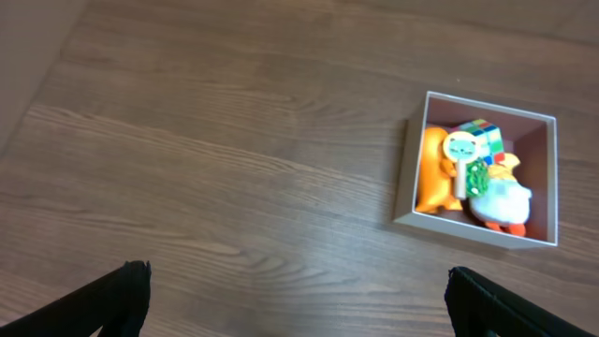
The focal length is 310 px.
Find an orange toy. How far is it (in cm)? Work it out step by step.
Position in the image: (437, 168)
Edges: (438, 127), (438, 207)
Apparent size = 207 − 127 = 80 px
Physical size ≈ 12.6 cm
Distance from the camera = focal length × physical size / apparent size = 310 × 12.6 / 80 = 48.8 cm
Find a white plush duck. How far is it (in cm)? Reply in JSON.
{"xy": [502, 207], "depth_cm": 42.8}
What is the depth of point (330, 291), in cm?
46.1
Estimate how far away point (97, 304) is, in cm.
7.1
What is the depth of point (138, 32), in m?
0.603
